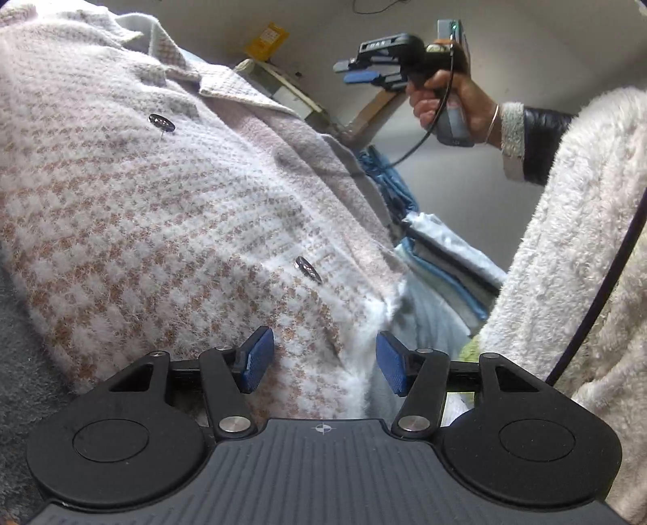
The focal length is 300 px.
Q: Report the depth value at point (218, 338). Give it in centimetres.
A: 13.8 centimetres
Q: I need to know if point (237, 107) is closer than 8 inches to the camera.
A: nope
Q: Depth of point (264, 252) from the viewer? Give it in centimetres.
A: 21.1 centimetres
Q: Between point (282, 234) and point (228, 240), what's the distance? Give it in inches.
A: 2.7 inches
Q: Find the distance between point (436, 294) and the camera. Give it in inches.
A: 28.1 inches
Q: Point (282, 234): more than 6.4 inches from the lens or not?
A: yep
